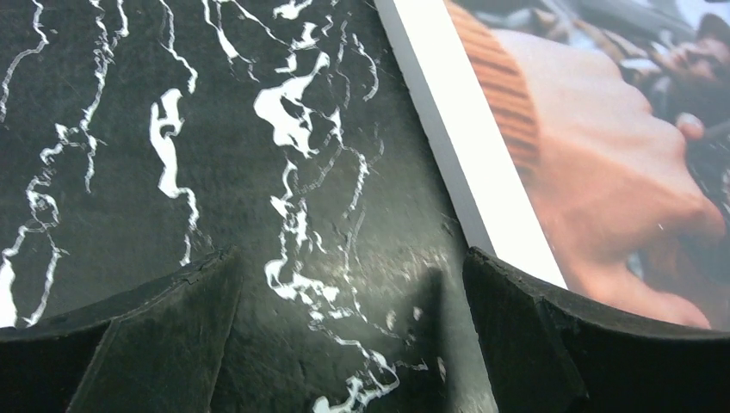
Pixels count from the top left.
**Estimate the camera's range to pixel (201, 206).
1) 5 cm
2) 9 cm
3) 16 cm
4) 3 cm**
3

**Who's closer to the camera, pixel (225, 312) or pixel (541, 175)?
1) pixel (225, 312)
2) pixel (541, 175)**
1

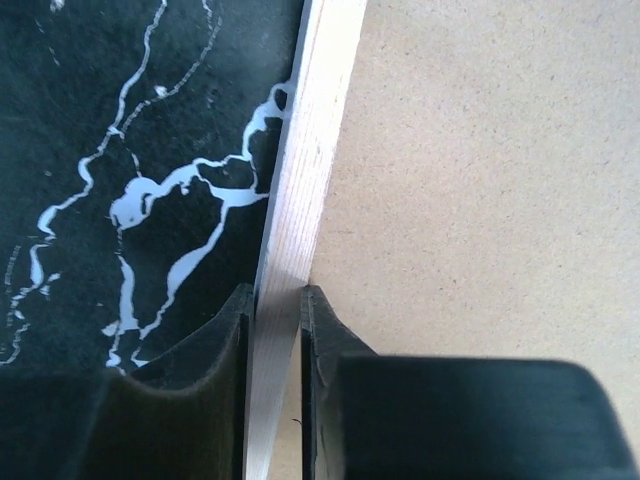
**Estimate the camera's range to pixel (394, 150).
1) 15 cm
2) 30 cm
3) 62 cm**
1

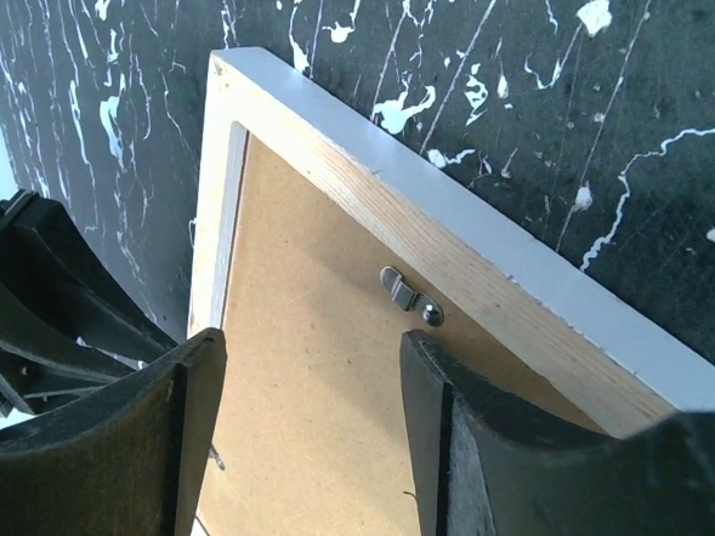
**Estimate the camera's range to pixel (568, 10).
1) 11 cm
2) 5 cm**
1

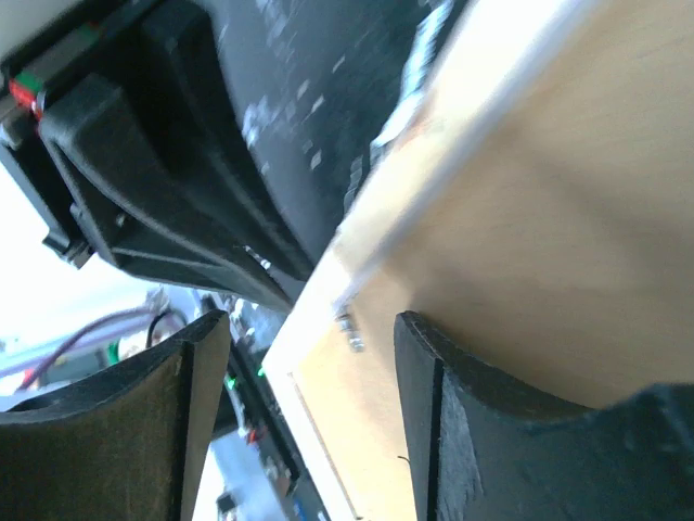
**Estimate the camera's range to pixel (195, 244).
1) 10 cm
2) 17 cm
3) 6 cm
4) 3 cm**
2

